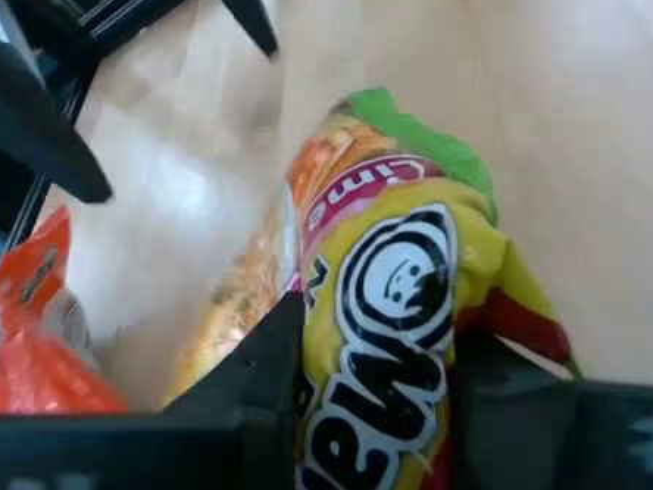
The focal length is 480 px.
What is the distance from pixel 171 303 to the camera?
0.653ft

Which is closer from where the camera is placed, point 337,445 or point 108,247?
point 337,445

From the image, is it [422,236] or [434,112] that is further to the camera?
[434,112]

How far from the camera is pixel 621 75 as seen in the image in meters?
0.134

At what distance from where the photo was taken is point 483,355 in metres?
0.074

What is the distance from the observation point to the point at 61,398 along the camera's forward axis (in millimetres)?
136

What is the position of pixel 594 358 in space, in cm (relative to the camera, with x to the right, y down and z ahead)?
(5.6, 2.4, 10.4)

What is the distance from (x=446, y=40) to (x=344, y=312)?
0.141 m

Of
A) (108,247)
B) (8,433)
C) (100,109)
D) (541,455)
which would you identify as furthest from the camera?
(100,109)

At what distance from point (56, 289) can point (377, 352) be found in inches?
6.22

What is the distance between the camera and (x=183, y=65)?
30.6 centimetres

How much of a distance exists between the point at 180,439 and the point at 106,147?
328 mm

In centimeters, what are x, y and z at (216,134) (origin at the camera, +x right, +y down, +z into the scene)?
(-5.7, -5.7, 24.1)

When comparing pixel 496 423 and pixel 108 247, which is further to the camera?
pixel 108 247

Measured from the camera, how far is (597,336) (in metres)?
0.106

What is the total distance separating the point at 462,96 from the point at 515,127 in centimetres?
2.5

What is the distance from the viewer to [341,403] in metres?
0.073

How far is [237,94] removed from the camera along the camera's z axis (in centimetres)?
24.6

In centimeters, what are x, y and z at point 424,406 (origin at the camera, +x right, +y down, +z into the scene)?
(1.4, 2.4, 7.1)

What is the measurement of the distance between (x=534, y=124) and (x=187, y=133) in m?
0.184

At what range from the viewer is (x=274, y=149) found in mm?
206

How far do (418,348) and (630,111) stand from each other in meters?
0.100

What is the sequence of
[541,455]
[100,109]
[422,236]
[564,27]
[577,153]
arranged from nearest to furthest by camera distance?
[541,455]
[422,236]
[577,153]
[564,27]
[100,109]
